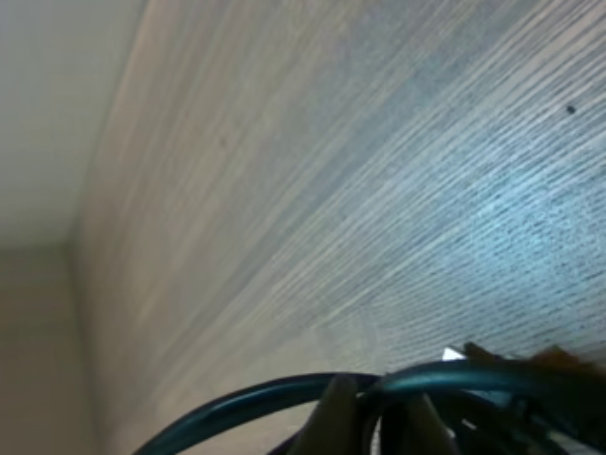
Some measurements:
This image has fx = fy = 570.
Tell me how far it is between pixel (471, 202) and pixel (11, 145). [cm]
52.9
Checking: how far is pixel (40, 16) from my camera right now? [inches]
17.0
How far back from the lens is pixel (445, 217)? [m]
0.190
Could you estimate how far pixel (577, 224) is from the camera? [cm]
14.6
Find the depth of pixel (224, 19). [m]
0.323
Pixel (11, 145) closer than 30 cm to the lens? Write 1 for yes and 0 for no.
0
